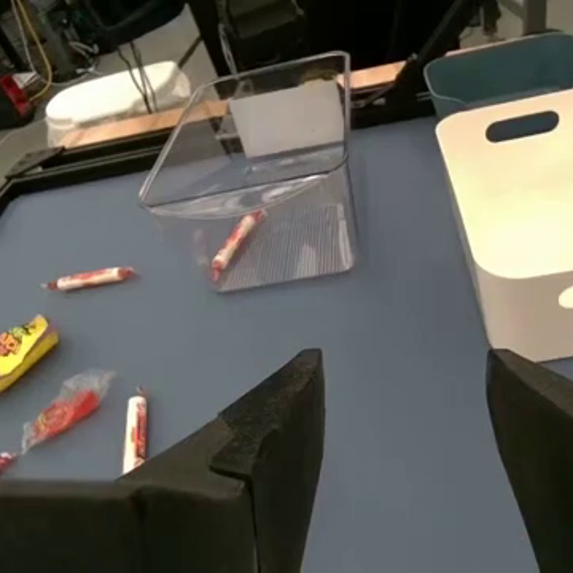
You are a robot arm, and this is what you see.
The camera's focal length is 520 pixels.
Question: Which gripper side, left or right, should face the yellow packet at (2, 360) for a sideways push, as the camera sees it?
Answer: left

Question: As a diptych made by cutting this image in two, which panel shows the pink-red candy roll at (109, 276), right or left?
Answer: left

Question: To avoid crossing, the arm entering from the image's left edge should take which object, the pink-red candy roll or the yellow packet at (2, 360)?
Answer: the yellow packet

